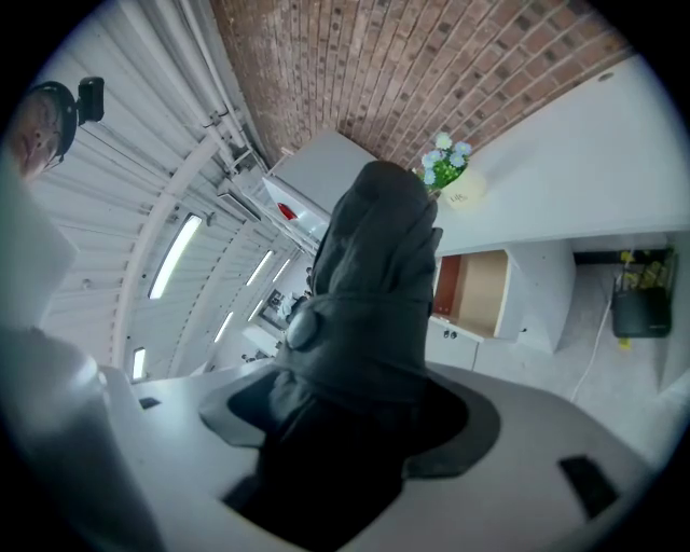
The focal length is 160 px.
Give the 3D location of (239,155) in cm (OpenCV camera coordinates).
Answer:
(-126.5, -145.3, 147.1)

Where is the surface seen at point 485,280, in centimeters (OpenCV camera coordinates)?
(47.3, 1.2, 45.1)

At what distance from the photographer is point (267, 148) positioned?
5.275 ft

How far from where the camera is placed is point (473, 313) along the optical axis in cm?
47.3

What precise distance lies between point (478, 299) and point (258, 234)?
4.349 metres

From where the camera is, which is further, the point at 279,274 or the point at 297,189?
the point at 279,274

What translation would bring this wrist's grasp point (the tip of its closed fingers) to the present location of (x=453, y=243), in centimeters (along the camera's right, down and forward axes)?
(26.8, -13.6, 24.2)

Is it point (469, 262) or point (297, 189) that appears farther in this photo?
point (297, 189)

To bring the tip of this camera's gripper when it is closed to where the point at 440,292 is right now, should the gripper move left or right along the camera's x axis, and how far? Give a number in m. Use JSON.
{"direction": "right", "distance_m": 0.376}

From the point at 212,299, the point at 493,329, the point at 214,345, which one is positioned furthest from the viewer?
the point at 214,345

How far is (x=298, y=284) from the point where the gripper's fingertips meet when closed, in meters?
5.025

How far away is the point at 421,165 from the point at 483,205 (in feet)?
2.306

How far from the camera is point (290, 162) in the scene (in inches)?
31.26

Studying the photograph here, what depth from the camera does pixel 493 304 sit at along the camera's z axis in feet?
1.317

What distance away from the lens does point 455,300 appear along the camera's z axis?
57.5cm

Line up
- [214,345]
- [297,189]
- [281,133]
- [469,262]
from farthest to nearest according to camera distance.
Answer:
[214,345], [281,133], [297,189], [469,262]

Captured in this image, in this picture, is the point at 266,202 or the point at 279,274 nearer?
the point at 266,202

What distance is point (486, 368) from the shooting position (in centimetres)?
61.5

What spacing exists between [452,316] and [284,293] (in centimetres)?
482.3

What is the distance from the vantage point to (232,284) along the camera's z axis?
12.820ft

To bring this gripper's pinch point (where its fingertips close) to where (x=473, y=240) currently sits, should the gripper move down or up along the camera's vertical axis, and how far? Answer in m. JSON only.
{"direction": "up", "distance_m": 0.129}

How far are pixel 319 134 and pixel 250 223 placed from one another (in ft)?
9.834

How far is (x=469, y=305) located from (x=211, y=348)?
6510mm

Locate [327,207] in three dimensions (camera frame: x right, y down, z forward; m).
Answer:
(-0.100, -0.376, 0.834)

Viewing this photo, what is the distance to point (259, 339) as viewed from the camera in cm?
504.5

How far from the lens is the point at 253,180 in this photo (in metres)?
1.974

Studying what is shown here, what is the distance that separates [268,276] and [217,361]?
388.4 cm
